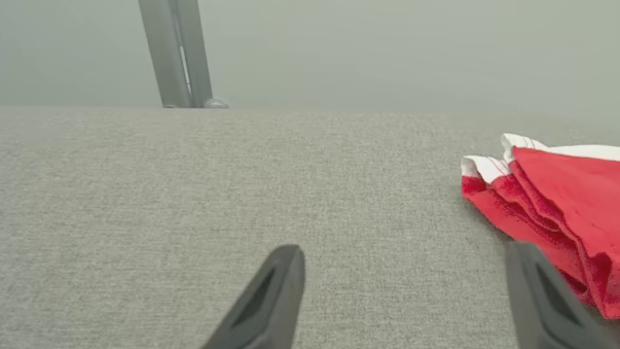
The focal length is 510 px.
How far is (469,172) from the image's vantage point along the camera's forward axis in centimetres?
30.8

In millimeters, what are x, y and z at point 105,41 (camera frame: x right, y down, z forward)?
(-270, -176, 739)

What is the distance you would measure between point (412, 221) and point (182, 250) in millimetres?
127

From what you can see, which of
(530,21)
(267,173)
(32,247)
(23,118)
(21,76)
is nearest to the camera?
(32,247)

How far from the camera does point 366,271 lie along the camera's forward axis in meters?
0.255

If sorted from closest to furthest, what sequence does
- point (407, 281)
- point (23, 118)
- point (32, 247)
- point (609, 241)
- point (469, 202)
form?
point (609, 241), point (407, 281), point (32, 247), point (469, 202), point (23, 118)

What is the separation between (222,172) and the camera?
1.121 feet

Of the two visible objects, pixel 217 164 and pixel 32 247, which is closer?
pixel 32 247

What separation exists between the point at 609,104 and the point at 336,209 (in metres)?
0.603

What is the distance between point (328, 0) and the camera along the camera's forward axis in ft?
2.265

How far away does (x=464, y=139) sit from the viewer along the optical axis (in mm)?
391

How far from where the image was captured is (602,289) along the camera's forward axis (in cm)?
19.6

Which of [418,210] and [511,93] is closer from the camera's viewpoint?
[418,210]

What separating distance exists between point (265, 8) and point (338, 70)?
12.5 centimetres

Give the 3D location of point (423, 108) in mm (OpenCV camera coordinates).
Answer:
(169, -98, 748)

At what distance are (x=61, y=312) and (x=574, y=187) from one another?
0.259 m

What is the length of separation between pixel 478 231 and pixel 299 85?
51.3 centimetres

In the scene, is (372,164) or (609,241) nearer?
(609,241)

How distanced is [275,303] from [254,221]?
20.4cm

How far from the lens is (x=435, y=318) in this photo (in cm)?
22.7

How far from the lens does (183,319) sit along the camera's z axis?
0.233 meters

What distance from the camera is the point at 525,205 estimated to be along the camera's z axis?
261mm

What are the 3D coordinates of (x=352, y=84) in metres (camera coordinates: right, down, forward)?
(0.063, -0.128, 0.744)
